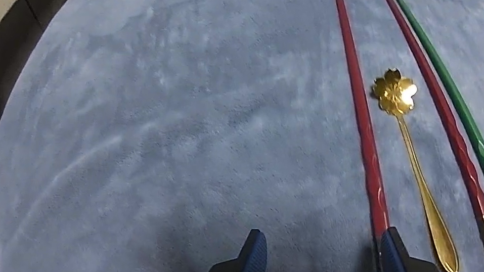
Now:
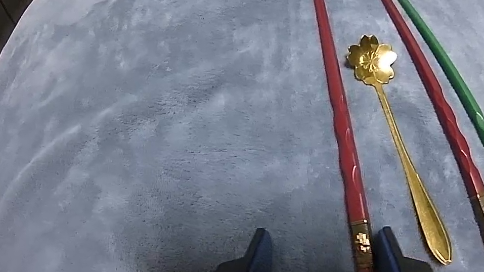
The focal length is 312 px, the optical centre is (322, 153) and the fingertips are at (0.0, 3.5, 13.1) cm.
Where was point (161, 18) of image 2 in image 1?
[199, 39]
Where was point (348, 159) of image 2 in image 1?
[373, 181]
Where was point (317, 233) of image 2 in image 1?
[344, 245]
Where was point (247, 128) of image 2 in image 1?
[284, 150]
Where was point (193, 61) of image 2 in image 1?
[233, 84]
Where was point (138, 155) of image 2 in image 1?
[183, 169]
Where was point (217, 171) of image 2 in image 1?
[257, 188]
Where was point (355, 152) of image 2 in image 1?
[380, 175]
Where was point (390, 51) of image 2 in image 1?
[411, 84]
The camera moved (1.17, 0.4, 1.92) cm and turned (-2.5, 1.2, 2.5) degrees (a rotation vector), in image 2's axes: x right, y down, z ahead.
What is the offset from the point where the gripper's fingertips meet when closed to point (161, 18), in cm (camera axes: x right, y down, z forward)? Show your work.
In image 1: (199, 39)
Lens distortion: too large to triangulate
Depth ≈ 16.5 cm
Right of the camera ≈ -10.2 cm
Down from the camera ≈ -8.6 cm
Offset = (right, down, depth) - fingertips = (-10.2, -8.6, 16.5) - (0.0, 3.5, 13.1) = (-10.2, -12.1, 3.4) cm
Between the fingers? no
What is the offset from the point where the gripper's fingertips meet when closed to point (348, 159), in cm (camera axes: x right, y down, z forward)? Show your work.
In image 1: (373, 181)
Lens distortion: small
Corrected for the turn = (373, 181) rotated by (2.5, -1.2, -2.5) degrees = (367, 165)
Shift in x = 367 - 348 = 19 px
Pixels from centre = 367 - 322 = 45 px
Depth = (focal length × move right - pixels from centre × move ahead) / shift = (312 × 1.17 - 45 × 1.92) / 19 = (365.04 - 86.4) / 19 = 278.64 / 19 = 14.7 cm
Right of the camera = (x - centre x) × depth / focal length = (348 - 322) × 14.7 / 312 = 1.2 cm
Down from the camera = (y - centre y) × depth / focal length = (159 - 153) × 14.7 / 312 = 0.3 cm
Offset = (right, down, depth) - fingertips = (1.2, 0.3, 14.7) - (0.0, 3.5, 13.1) = (1.2, -3.2, 1.6) cm
Between the fingers? no
